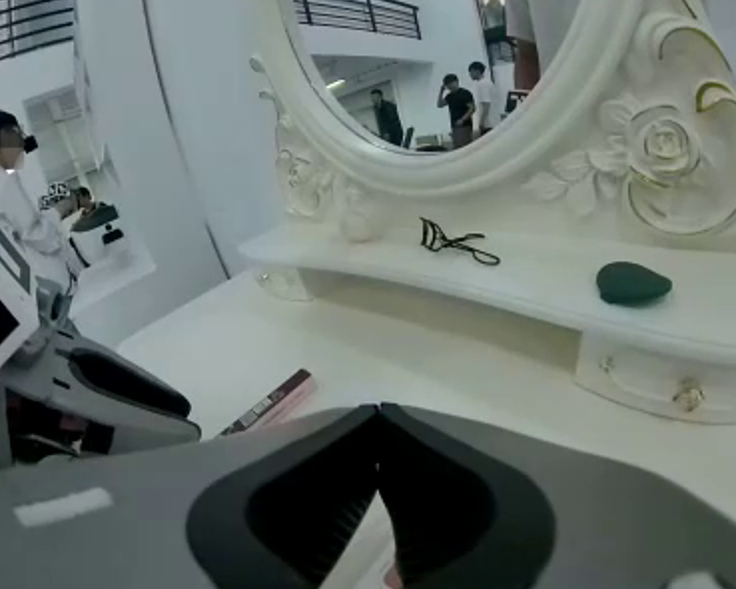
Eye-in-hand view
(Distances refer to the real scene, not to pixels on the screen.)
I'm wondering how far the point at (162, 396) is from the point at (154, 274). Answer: Around 104.4 centimetres
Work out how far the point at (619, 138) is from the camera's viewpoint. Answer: Around 18.9 centimetres
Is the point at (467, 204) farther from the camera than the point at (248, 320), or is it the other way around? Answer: The point at (248, 320)
